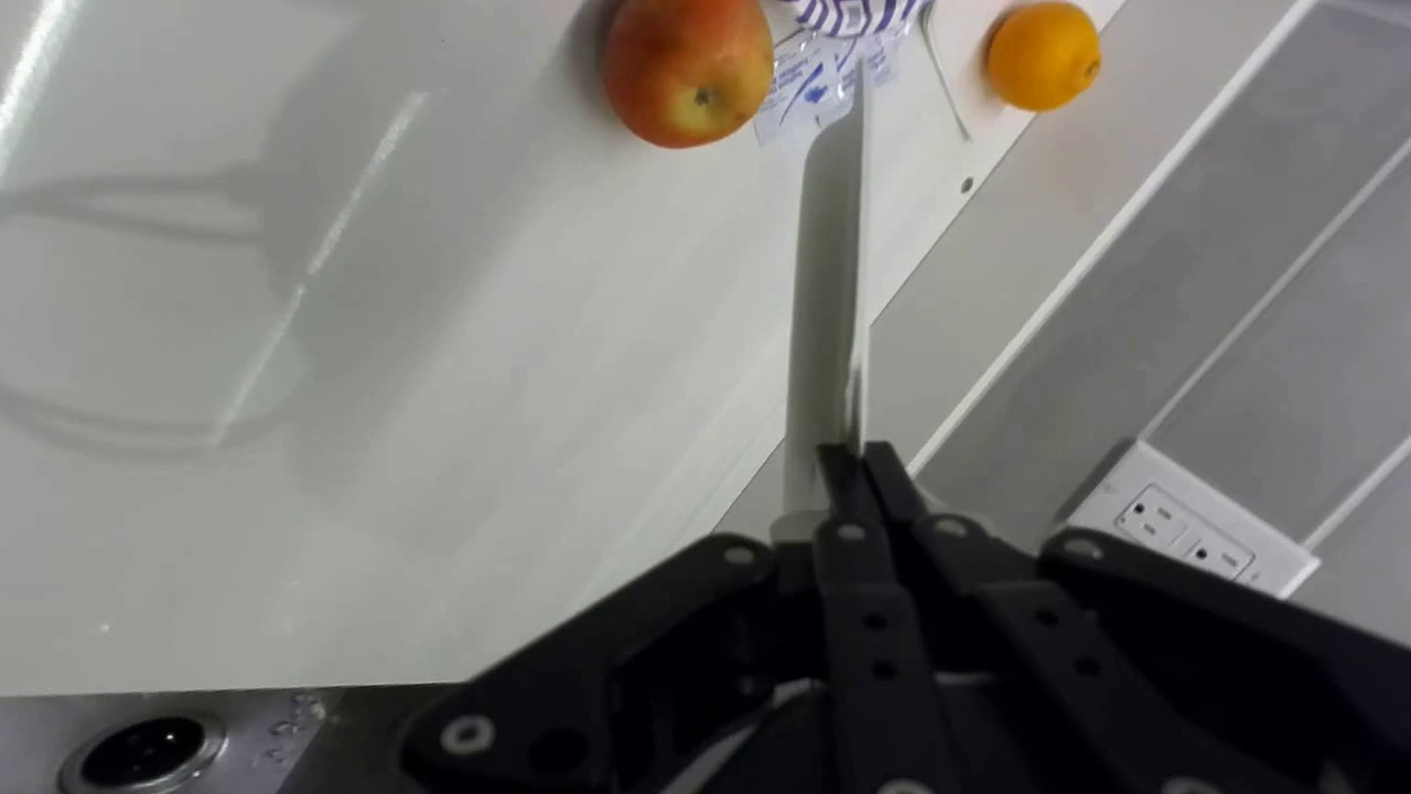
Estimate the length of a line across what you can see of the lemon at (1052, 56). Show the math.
Actual size: about 6.7 cm
Endpoints: (987, 56), (1100, 56)
Size in the image = 1100 - 987 = 113 px
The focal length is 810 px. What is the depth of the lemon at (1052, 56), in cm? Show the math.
Depth = focal length * actual size / size in the image = 810 * 6.7 / 113 = 48.0 cm
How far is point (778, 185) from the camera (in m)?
0.499
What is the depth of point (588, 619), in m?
0.105
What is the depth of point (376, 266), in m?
0.382
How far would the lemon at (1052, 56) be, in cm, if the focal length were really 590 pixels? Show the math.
Depth = focal length * actual size / size in the image = 590 * 6.7 / 113 = 35.0 cm
